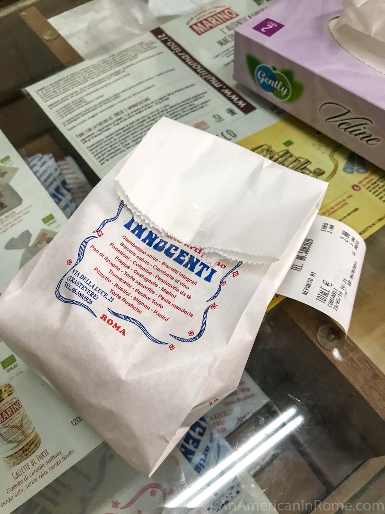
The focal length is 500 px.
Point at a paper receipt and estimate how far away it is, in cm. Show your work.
Pixel: (327, 269)
Edges: (322, 311), (333, 220)
Size in pixels = √((333 - 322)² + (311 - 220)²) = 92 px
Real size ≈ 5.6 cm
Distance from the camera = focal length · real size / size in pixels = 500 · 5.6 / 92 = 30.4 cm
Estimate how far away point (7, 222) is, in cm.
36.0
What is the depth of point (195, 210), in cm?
28.6
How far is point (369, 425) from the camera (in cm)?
29.9
